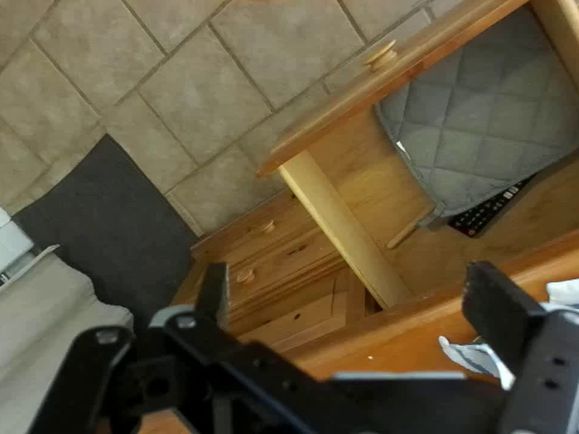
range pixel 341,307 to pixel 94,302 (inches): 50.4
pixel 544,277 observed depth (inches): 16.8
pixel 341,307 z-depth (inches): 27.3
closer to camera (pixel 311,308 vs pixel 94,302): pixel 311,308
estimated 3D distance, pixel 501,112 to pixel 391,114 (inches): 5.4
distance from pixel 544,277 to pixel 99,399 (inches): 17.2
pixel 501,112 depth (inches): 23.2
